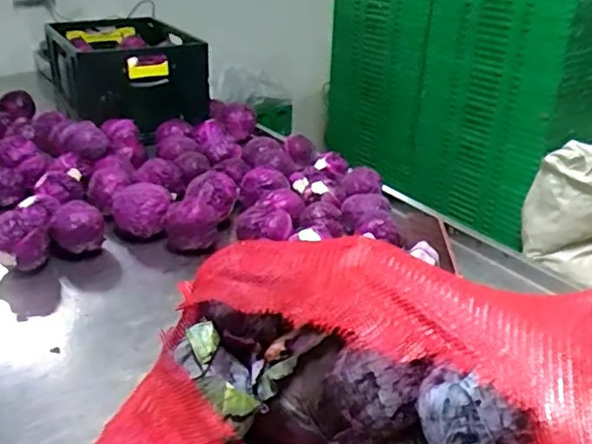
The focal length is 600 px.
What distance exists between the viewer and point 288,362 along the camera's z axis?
29.09 inches

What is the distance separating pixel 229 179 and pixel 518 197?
1385 mm

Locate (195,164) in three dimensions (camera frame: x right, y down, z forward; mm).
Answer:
(-237, -137, 1423)

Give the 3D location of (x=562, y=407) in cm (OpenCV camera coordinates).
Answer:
(24.2, 16.8, 54.6)

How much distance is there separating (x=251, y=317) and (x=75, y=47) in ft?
3.574

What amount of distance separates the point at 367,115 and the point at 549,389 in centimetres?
233.5

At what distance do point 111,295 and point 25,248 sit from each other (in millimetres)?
180

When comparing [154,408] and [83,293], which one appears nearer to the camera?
[154,408]

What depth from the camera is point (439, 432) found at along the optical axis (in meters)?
0.576

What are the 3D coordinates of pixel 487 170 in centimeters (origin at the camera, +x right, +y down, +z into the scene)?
(75.2, -20.3, 236.3)

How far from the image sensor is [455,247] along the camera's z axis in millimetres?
1280

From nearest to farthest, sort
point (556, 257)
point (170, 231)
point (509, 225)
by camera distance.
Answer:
point (170, 231) → point (556, 257) → point (509, 225)

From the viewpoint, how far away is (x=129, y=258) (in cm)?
122.5

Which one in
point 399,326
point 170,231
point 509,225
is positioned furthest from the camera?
point 509,225

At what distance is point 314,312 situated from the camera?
68.4 cm

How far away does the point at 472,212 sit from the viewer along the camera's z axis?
2.409 meters

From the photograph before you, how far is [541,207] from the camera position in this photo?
2008 mm

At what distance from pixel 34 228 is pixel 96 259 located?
129 millimetres

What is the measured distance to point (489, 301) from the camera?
2.153ft

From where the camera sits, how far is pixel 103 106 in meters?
1.674

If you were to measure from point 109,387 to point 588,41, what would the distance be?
1.895 metres

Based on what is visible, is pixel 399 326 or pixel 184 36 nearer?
pixel 399 326

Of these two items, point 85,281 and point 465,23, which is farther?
point 465,23
